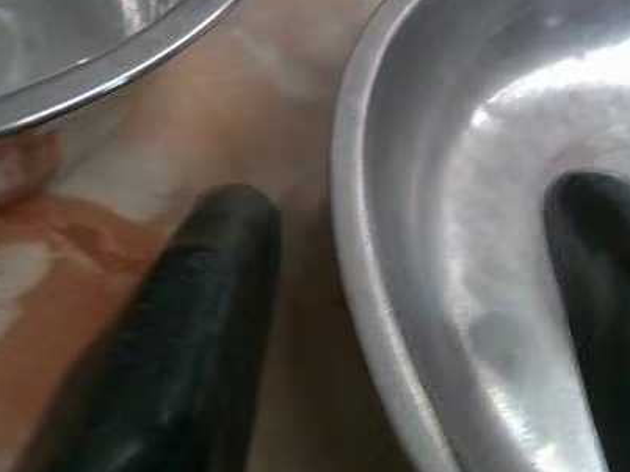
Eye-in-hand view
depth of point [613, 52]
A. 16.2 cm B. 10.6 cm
A
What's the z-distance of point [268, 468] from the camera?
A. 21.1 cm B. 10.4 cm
B
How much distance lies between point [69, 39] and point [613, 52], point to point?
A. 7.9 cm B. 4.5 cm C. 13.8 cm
C
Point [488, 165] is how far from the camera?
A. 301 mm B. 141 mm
B
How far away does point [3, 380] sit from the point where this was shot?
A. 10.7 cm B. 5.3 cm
A
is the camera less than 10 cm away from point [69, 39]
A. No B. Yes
A
